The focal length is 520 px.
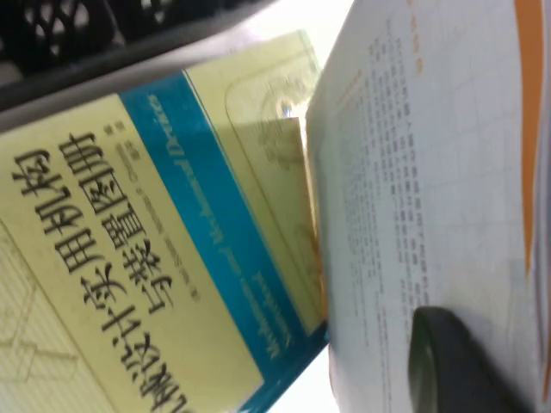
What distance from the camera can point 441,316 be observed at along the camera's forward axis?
0.10 metres

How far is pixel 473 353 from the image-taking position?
0.09 metres

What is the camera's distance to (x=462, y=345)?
0.299 feet
